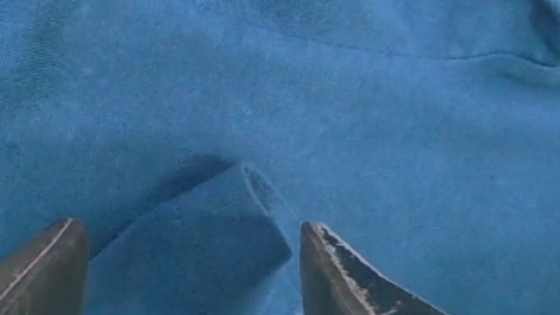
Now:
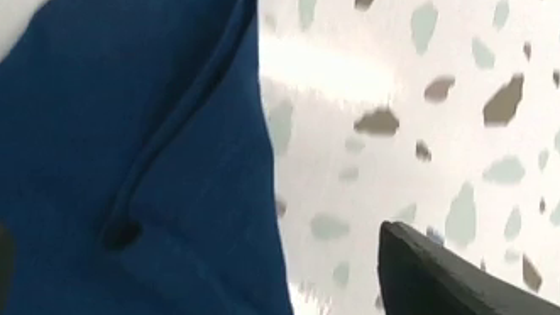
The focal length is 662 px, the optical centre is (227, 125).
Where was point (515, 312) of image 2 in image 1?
on the gripper
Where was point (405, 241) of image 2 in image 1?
on the gripper
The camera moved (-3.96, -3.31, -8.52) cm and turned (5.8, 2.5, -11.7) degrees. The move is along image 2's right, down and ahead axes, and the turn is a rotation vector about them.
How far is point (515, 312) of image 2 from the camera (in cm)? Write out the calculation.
Same point in image 1: it moves with the camera, so can't triangulate
Depth by eye ≈ 9.1 cm
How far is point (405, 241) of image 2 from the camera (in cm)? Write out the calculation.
Same point in image 1: it moves with the camera, so can't triangulate
Depth by eye ≈ 12.8 cm
